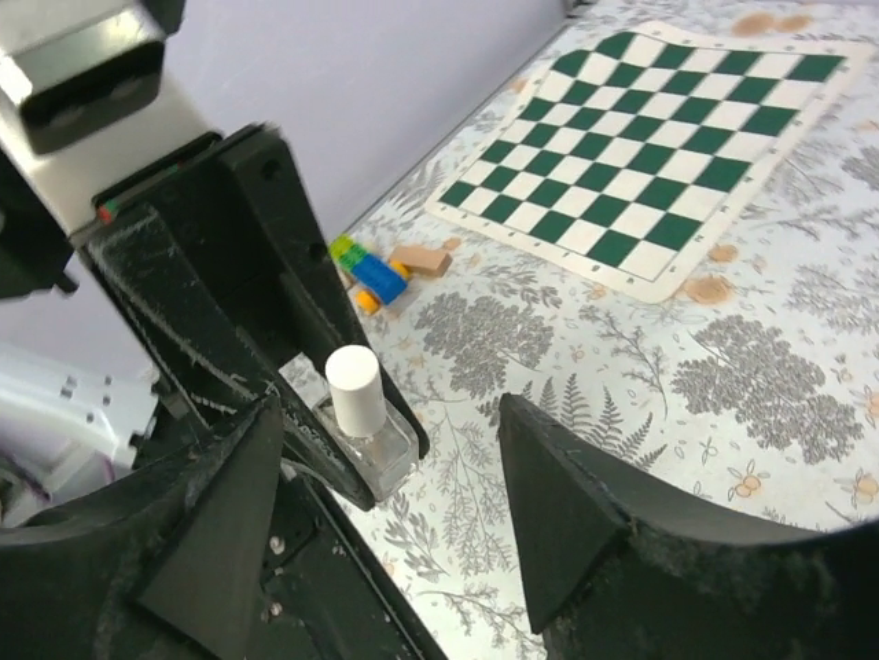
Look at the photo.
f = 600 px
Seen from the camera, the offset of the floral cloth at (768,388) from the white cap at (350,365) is 0.278 m to the right, 0.028 m down and 0.245 m forward.
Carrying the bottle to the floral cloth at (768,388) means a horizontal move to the right in the frame.
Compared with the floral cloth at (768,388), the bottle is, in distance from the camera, closer.
